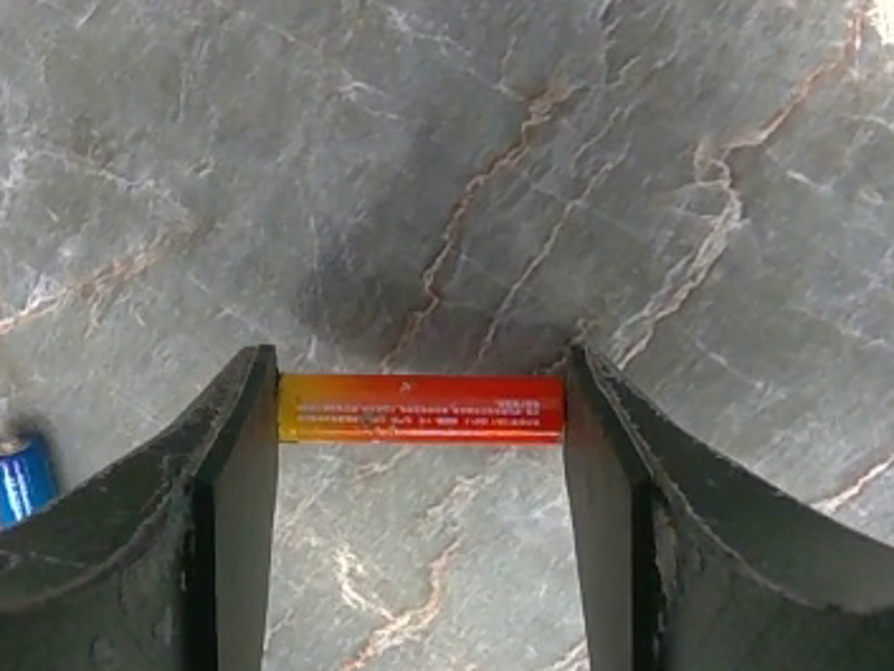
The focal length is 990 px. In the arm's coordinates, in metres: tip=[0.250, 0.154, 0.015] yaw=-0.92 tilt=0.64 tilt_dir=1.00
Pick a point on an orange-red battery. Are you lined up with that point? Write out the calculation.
Orange-red battery: pixel (322, 406)
Going straight down, the gripper lands at: (423, 376)
Error right in the picture ≈ -0.013 m
Error up in the picture ≈ -0.004 m
Picture right, in the arm's axes = (cos(yaw), sin(yaw)) = (cos(-0.92), sin(-0.92)) = (0.606, -0.796)
Picture up, in the arm's axes = (-sin(yaw), cos(yaw)) = (0.796, 0.606)
Move = error right · picture right + error up · picture up = -0.013 · (0.606, -0.796) + (-0.004) · (0.796, 0.606) = (-0.011, 0.008) m
New position = tip + move = (0.250, 0.154) + (-0.011, 0.008) = (0.239, 0.162) m
Distance to move = √((-0.011)² + 0.008²) = 0.014 m
Lined up (within 0.02 m)? 0.014 < 0.02, so yes
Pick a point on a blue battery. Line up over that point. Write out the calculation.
Blue battery: pixel (18, 462)
Going straight down, the gripper lands at: (423, 376)
Error right in the picture ≈ -0.072 m
Error up in the picture ≈ -0.023 m
Picture right, in the arm's axes = (cos(yaw), sin(yaw)) = (cos(-0.92), sin(-0.92)) = (0.606, -0.796)
Picture up, in the arm's axes = (-sin(yaw), cos(yaw)) = (0.796, 0.606)
Move = error right · picture right + error up · picture up = -0.072 · (0.606, -0.796) + (-0.023) · (0.796, 0.606) = (-0.062, 0.043) m
New position = tip + move = (0.250, 0.154) + (-0.062, 0.043) = (0.188, 0.197) m
Distance to move = √((-0.062)² + 0.043²) = 0.075 m
Already lined up (within 0.02 m)? 0.075 ≥ 0.02, so no
